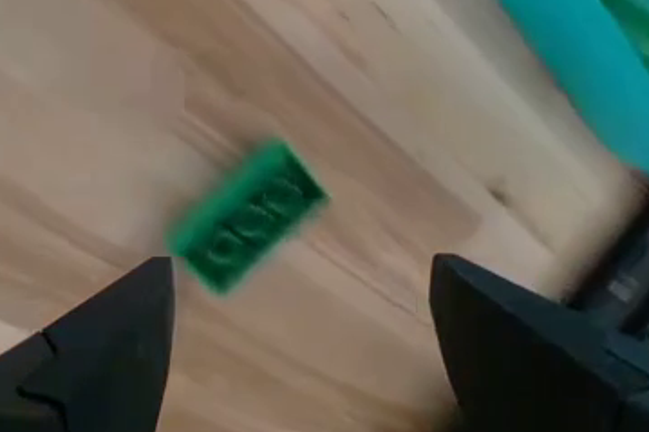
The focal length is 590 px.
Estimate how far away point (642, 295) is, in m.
0.34
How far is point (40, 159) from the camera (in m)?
0.23
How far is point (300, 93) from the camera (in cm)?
25.7
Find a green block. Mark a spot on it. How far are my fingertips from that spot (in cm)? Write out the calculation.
Where the fingertips would meet: at (309, 278), depth ≈ 10.9 cm
Green block: at (232, 230), depth ≈ 24.9 cm
Ahead = object depth − fingertip depth = 24.9 − 10.9 = 14.0 cm
Right of the fingertips ≈ -1.9 cm
Down from the fingertips ≈ 0.3 cm
Distance = √(ahead² + right² + down²) = √(14.0² + (-1.9)² + 0.3²) = 14.1 cm
